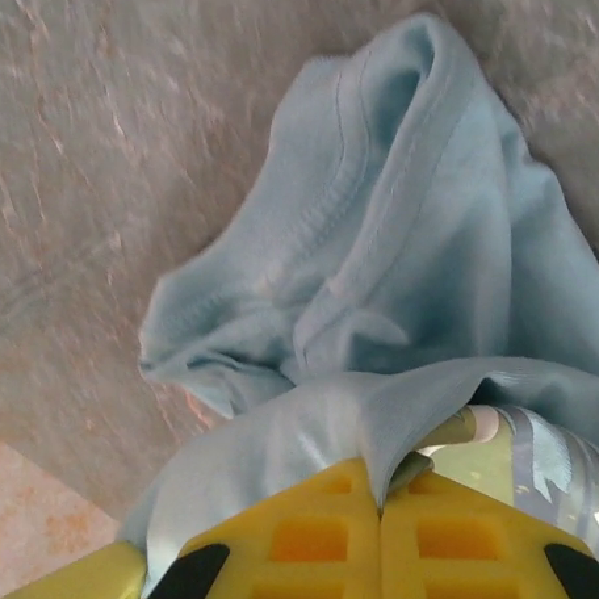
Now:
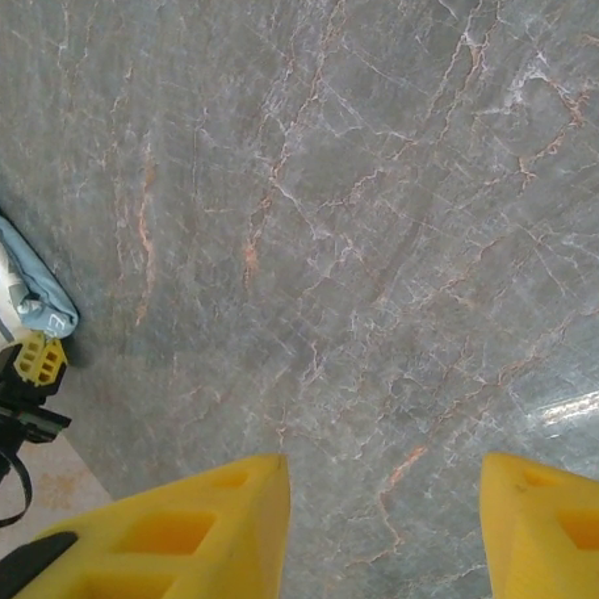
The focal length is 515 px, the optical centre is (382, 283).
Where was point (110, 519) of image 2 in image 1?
on the gripper
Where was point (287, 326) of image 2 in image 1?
hidden
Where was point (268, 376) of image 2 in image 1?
hidden
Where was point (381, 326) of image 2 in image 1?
hidden
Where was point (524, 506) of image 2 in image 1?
on the gripper
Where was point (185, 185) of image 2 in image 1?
hidden
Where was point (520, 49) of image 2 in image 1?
out of view
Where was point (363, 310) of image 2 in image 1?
hidden
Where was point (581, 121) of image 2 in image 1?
out of view
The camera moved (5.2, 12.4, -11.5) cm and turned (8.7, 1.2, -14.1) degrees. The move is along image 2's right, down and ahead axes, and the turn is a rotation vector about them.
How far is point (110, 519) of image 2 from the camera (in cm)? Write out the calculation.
In image 1: it moves with the camera, so can't triangulate
Depth ≈ 6.7 cm
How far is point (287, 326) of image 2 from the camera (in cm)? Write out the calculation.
In image 1: hidden, so can't triangulate
Depth ≈ 35.0 cm
